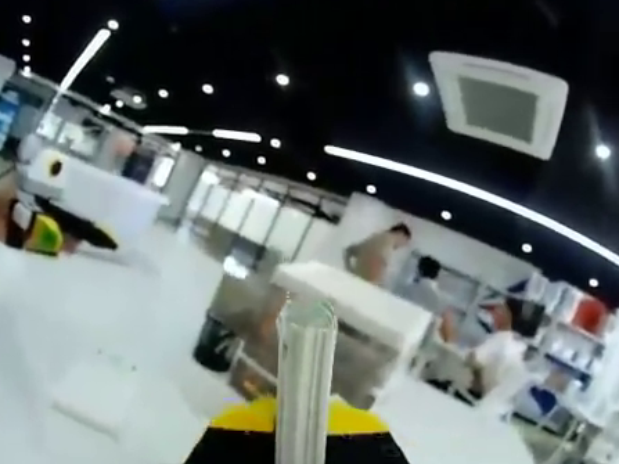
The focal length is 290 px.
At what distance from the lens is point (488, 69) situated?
134.6 centimetres

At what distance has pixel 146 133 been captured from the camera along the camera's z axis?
5236 millimetres

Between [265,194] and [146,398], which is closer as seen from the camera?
[146,398]

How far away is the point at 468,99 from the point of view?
1706 mm

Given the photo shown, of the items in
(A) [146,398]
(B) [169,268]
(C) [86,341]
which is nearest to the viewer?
(A) [146,398]

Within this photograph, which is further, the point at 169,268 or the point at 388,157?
the point at 388,157

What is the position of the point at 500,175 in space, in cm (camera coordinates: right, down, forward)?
(222.4, -72.5, 287.7)

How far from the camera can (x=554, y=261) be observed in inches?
145.60

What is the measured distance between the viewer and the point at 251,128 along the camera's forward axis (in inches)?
188.21

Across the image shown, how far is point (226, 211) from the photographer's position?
5347 millimetres

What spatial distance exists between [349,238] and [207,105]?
342.2cm

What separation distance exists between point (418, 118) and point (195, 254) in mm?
2489

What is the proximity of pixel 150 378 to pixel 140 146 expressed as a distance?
6195mm

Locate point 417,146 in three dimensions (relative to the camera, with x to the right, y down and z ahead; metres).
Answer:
(1.280, -1.048, 3.248)

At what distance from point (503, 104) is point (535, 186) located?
171.4 centimetres

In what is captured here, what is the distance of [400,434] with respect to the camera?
482mm

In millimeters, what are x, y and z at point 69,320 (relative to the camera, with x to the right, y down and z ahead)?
(-406, 136, 357)

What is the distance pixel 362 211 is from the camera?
5271 millimetres

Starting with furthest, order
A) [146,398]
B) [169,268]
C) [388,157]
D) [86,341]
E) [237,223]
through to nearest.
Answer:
[237,223]
[388,157]
[169,268]
[86,341]
[146,398]

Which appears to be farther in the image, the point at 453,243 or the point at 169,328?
the point at 453,243

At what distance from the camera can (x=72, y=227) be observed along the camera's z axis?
29.3 cm

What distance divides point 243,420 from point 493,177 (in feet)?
12.325

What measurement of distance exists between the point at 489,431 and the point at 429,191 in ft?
14.043
